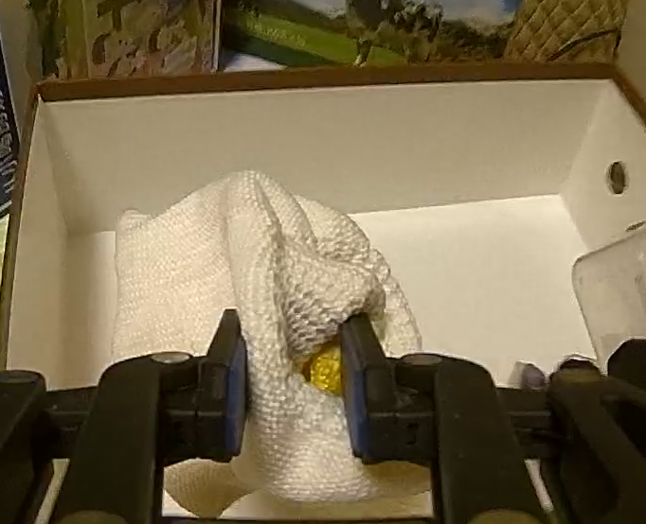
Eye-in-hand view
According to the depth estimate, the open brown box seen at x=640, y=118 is 38 cm from the camera.
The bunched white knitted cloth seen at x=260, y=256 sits 15 cm from the camera.
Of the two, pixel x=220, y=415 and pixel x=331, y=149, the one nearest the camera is pixel x=220, y=415.
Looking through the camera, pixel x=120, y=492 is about 7 cm away.
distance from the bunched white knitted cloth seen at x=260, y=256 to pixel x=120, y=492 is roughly 8 cm
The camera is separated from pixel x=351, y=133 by 40 cm.
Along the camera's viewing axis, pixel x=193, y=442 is 10 cm out.
